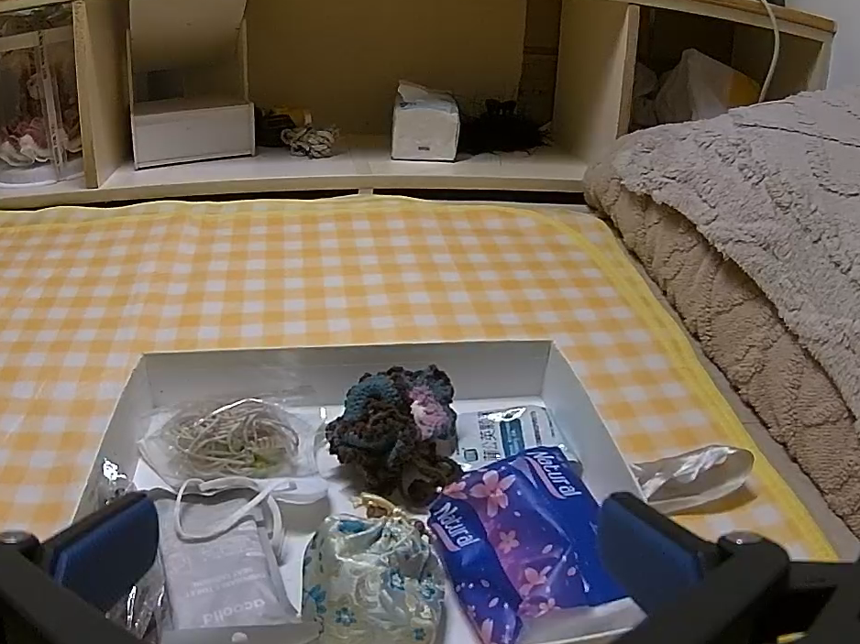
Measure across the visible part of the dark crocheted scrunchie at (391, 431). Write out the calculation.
True size ≈ 8.4 cm
Opposite edges: (328, 444), (454, 432)
Size in pixels = √((454 - 328)² + (444 - 432)²) = 127 px
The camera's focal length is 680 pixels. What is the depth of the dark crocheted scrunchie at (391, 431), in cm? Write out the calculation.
Distance = focal length · true size / size in pixels = 680 · 8.4 / 127 = 45.0 cm
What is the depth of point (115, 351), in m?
0.559
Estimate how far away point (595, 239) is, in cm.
76.9
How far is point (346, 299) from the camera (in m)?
0.643
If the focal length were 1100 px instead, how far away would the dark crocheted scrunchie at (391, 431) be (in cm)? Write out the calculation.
Distance = focal length · true size / size in pixels = 1100 · 8.4 / 127 = 72.8 cm
